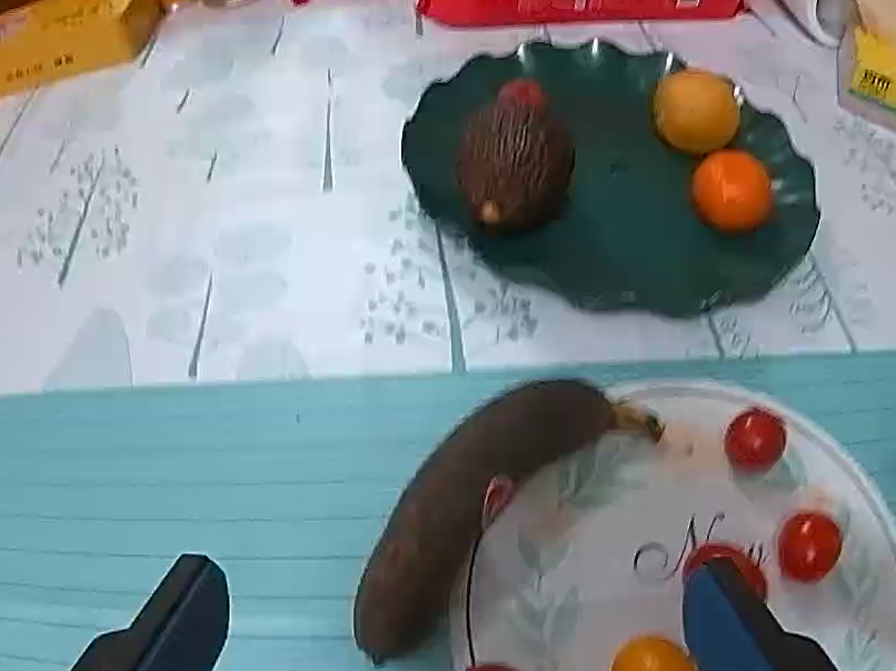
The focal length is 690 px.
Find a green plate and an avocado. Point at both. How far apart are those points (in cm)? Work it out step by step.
Green plate: at (630, 272), depth ≈ 33.3 cm
Avocado: at (516, 164), depth ≈ 31.4 cm
Gap across the image ≈ 7.7 cm
Depth gap = 33.3 - 31.4 = 1.9 cm
Total distance = sqrt(gap across the image^2 + depth gap^2) = sqrt(7.7^2 + 1.9^2) = 7.9 cm
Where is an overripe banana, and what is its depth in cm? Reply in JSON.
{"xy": [469, 507], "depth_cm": 24.4}
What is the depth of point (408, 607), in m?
0.23
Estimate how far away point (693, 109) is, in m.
0.36
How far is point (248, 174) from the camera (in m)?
0.39
